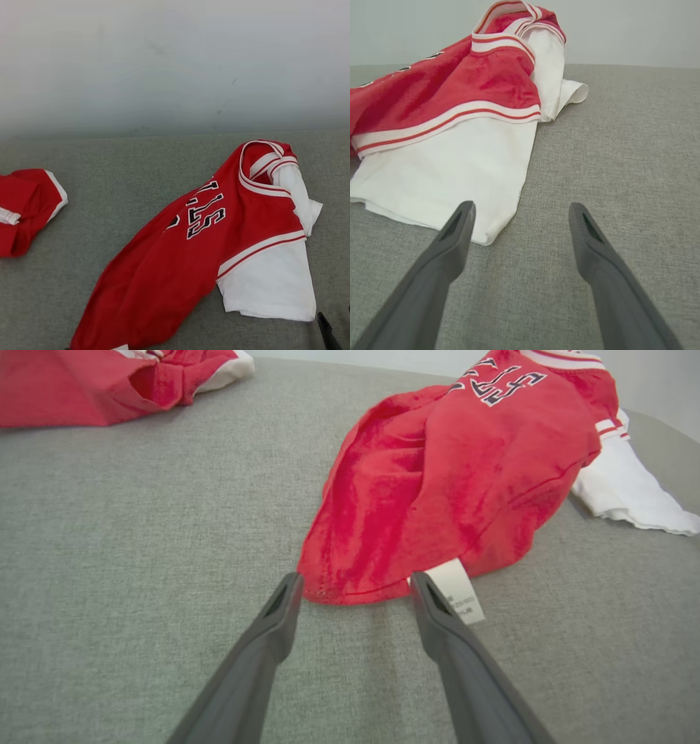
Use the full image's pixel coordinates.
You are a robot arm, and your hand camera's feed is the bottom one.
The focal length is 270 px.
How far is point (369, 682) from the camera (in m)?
0.110
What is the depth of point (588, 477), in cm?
19.0
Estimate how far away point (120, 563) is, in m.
0.119
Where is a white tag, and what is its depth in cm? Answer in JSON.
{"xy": [459, 591], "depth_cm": 11.7}
